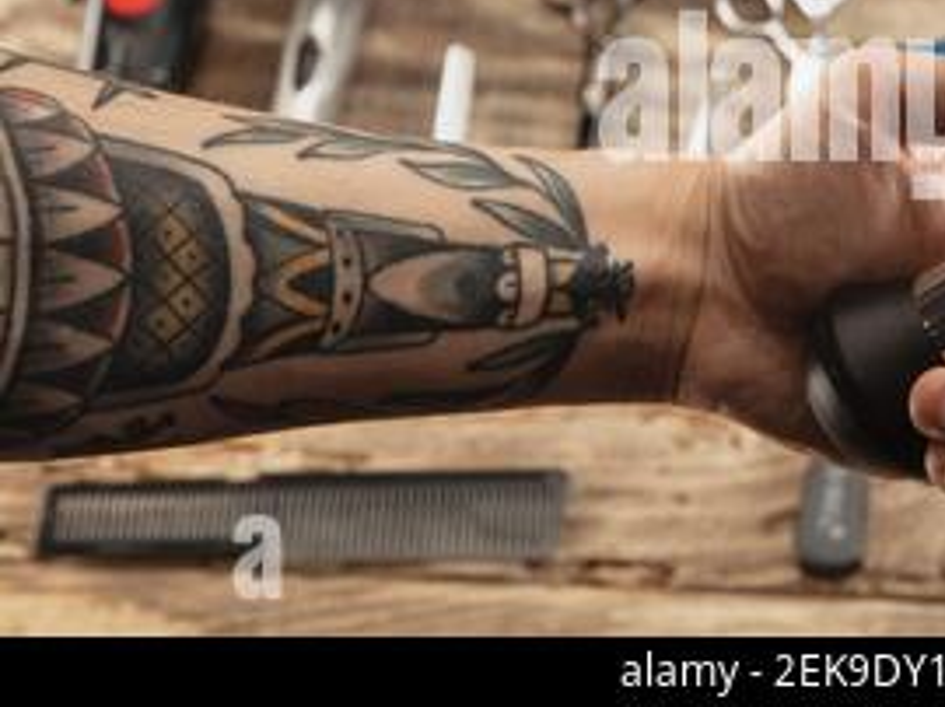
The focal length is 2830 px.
the black comb seen at <313, 519> length estimate: 7.0 in.
width (the black comb seen at <313, 519>): 1.1 in.
distance the black comb seen at <313, 519> to the scissors seen at <600, 5>: 8.7 in.
